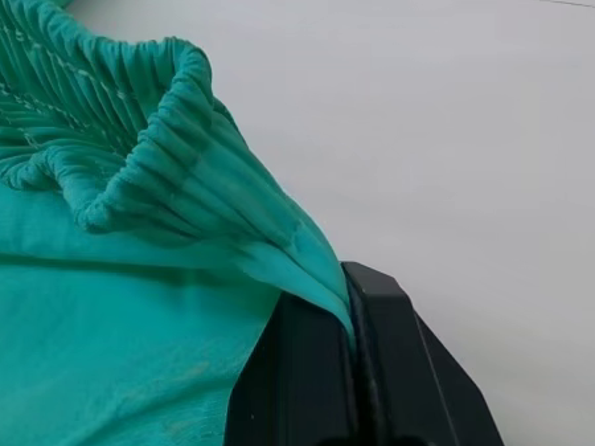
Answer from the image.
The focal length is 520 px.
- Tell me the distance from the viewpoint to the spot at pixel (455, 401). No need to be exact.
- Approx. 6 centimetres
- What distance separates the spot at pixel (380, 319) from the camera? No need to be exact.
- Approx. 7 centimetres
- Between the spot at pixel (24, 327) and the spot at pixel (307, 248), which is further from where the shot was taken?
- The spot at pixel (24, 327)
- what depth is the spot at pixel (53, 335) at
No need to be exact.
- Approx. 11 centimetres
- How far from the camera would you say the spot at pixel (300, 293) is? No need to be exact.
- Approx. 7 centimetres
